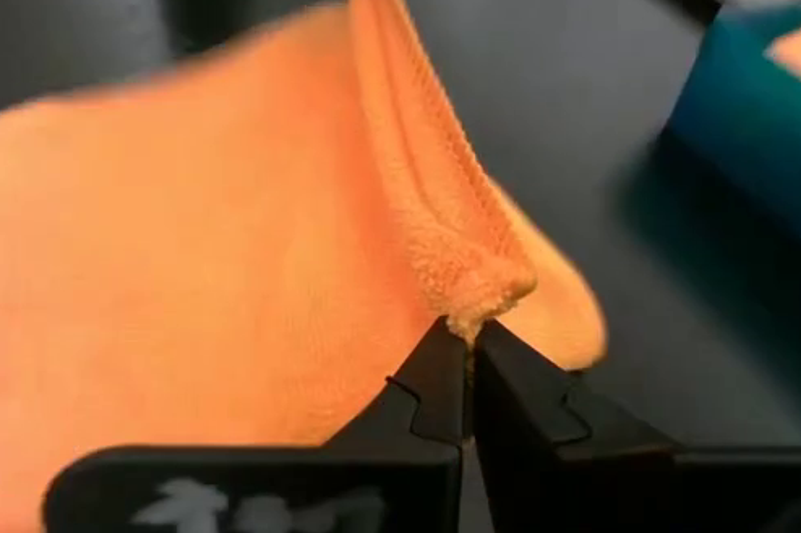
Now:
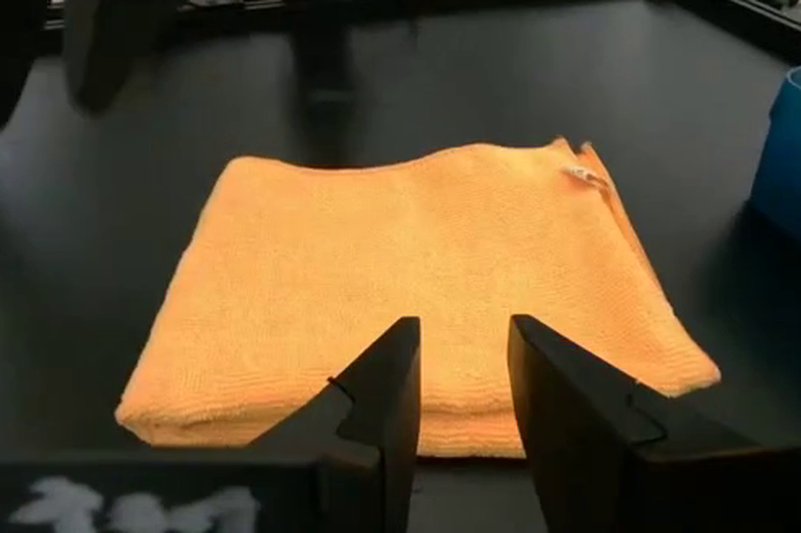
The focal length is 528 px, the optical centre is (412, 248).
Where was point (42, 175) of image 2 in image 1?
out of view
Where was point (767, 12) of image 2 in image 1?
out of view
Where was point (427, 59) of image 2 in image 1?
out of view
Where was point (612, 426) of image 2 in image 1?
on the gripper
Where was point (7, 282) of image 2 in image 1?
out of view
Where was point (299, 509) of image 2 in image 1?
on the gripper
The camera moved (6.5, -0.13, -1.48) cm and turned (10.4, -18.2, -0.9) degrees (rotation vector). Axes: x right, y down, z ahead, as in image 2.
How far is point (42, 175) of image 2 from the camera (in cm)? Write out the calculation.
Same point in image 1: out of view, so can't triangulate
Depth by eye: about 30.1 cm
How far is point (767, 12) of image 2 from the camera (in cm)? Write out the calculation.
Same point in image 1: out of view, so can't triangulate
Depth by eye: about 44.1 cm
